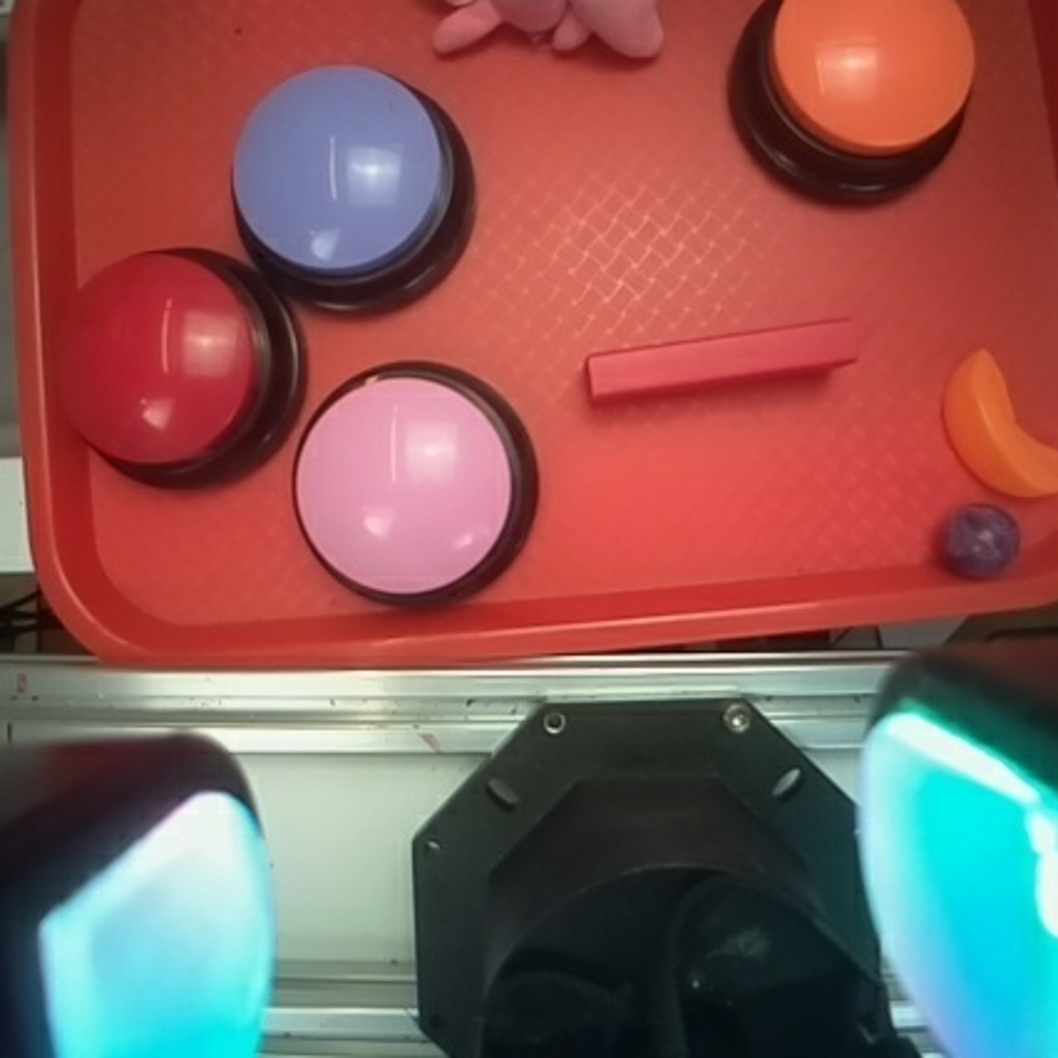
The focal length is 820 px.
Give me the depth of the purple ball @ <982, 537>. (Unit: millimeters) Roughly 281 millimeters
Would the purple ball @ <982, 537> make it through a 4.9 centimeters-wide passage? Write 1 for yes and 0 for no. 1
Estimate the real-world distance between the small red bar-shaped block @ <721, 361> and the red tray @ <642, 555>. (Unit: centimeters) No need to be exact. Roughly 8 centimeters
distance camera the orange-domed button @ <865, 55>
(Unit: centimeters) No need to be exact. Roughly 26 centimeters
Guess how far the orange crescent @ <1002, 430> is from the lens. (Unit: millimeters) Roughly 290 millimeters
